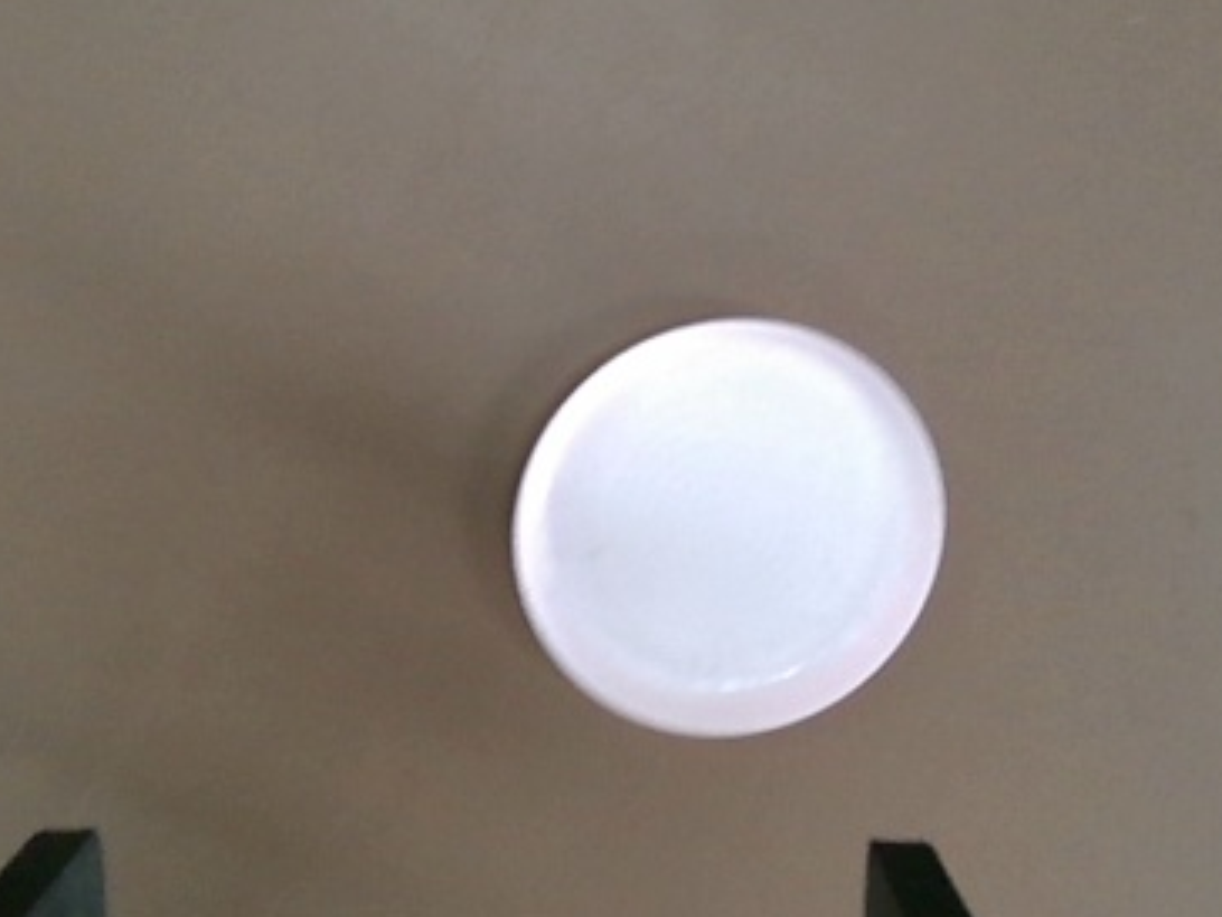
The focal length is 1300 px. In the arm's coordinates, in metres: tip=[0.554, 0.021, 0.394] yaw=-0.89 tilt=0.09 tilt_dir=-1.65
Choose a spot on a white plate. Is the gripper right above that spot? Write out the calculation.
White plate: pixel (733, 525)
Spot straight below the gripper: (482, 371)
Error right in the image ≈ 0.107 m
Error up in the image ≈ -0.070 m
Image right, in the arm's axes = (cos(yaw), sin(yaw)) = (cos(-0.89), sin(-0.89)) = (0.629, -0.777)
Image up, in the arm's axes = (-sin(yaw), cos(yaw)) = (0.777, 0.629)
Move = error right × image right + error up × image up = 0.107 × (0.629, -0.777) + (-0.070) × (0.777, 0.629) = (0.013, -0.127) m
Target = tip + move = (0.554, 0.021) + (0.013, -0.127) = (0.567, -0.106) m
Distance to move = √(0.013² + (-0.127)²) = 0.128 m
Lined up (within 0.02 m)? 0.128 ≥ 0.02, so no
